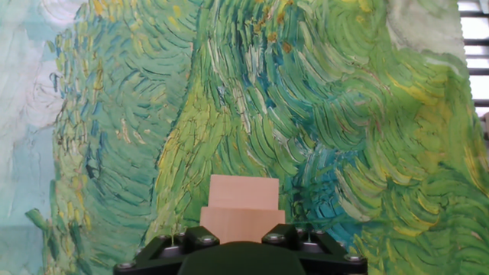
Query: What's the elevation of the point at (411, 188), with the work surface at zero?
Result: Approximately 0 millimeters
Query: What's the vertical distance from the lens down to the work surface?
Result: Approximately 359 millimeters
